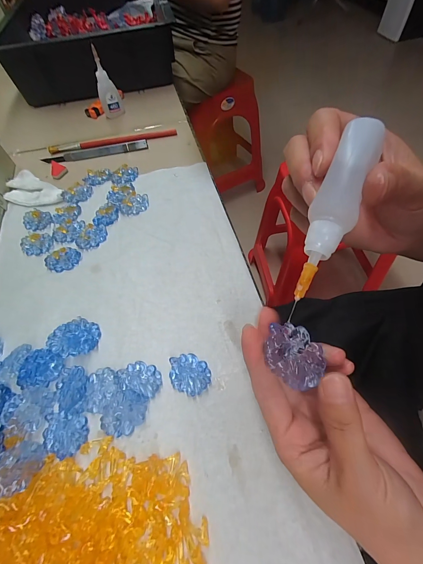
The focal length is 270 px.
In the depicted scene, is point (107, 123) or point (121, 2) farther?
point (121, 2)

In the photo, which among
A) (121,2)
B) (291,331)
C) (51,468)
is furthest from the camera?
(121,2)

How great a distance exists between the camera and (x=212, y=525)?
0.174 meters

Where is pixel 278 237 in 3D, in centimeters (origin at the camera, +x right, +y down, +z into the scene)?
(28.5, -18.7, 112.9)

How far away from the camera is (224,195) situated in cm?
138.3

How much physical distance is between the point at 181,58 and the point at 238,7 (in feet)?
0.750

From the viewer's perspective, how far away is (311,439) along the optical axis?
15.2 centimetres

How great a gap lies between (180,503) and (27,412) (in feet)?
0.442

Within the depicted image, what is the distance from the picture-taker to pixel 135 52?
481 millimetres

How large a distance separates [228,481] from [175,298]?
6.09 inches

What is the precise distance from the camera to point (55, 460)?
0.197m

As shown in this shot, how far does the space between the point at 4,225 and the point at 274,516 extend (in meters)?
0.414

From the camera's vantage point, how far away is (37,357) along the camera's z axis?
0.232m

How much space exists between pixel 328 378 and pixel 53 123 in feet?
1.929

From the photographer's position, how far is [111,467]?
0.632ft

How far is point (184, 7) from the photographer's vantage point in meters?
0.750

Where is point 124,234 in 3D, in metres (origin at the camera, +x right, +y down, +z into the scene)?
(-0.102, -0.056, 0.318)

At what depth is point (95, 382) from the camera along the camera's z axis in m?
0.227

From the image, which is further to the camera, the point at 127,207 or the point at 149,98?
the point at 149,98

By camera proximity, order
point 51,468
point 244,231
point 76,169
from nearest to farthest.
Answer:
point 51,468 < point 76,169 < point 244,231

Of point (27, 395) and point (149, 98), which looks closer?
point (27, 395)

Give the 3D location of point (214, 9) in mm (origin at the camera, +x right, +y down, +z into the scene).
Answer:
(10, -772, 763)

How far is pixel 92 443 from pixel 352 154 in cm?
25.1
